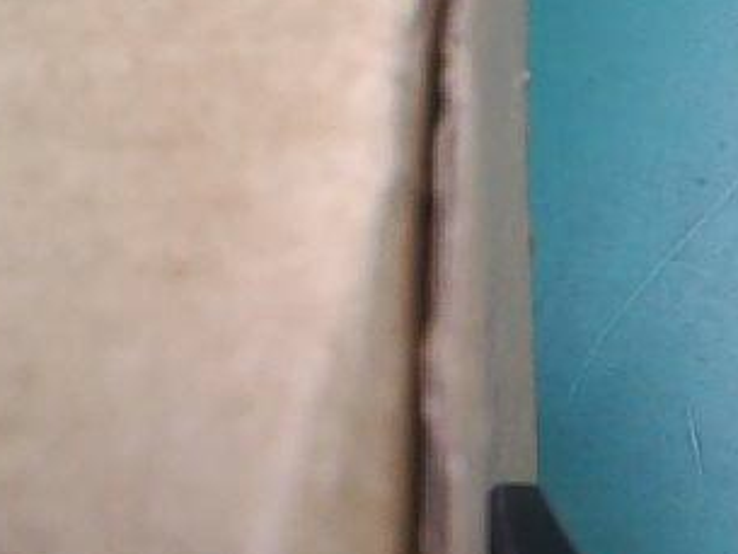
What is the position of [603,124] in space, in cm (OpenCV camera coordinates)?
(5.2, -3.4, 26.4)

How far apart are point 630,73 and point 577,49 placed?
0.014m

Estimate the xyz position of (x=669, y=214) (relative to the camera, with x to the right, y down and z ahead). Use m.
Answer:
(0.064, -0.014, 0.254)

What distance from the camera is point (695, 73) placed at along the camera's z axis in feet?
0.860

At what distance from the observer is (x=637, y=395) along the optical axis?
0.244 metres

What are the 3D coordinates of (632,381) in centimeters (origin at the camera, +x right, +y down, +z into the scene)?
(5.5, 2.2, 24.5)

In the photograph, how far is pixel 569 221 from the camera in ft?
0.852

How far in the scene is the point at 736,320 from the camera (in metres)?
0.243

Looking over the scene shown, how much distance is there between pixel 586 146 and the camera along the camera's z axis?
26.4 cm

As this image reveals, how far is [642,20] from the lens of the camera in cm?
27.0

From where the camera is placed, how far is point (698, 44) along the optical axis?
264 millimetres

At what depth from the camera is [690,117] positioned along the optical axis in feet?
0.851

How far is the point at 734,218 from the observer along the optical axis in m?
0.250
